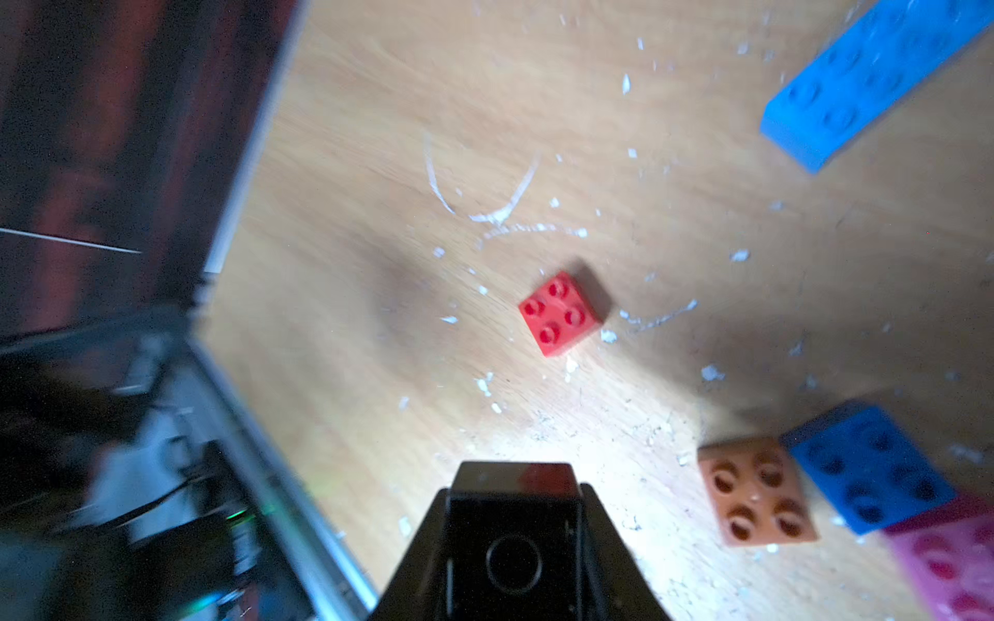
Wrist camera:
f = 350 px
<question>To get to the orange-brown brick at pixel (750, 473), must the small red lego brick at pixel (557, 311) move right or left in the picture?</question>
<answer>right</answer>
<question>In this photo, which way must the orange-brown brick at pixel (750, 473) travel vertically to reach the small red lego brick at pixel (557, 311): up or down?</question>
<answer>up</answer>
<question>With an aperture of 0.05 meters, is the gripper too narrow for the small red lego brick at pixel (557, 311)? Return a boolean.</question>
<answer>false</answer>
